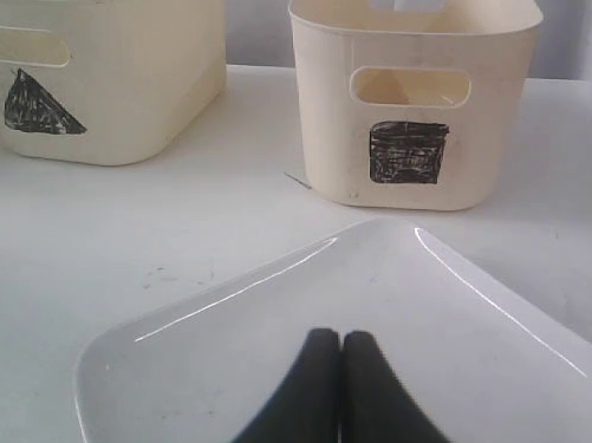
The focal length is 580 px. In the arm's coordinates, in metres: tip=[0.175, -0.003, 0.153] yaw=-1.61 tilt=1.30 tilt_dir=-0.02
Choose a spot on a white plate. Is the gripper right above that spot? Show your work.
White plate: pixel (436, 345)
Where the gripper would land: below the picture
Error right in the picture ≈ 0.055 m
Error up in the picture ≈ 0.155 m
Picture right, in the arm's axes = (cos(yaw), sin(yaw)) = (cos(-1.61), sin(-1.61)) = (-0.039, -0.999)
Picture up, in the arm's axes = (-sin(yaw), cos(yaw)) = (0.999, -0.039)
Move = error right × picture right + error up × picture up = 0.055 × (-0.039, -0.999) + 0.155 × (0.999, -0.039) = (0.153, -0.061) m
Goal = tip + move = (0.175, -0.003) + (0.153, -0.061) = (0.328, -0.064) m
Length of the move = √(0.153² + (-0.061)²) = 0.165 m
Lined up (within 0.02 m)? 0.165 ≥ 0.02, so no
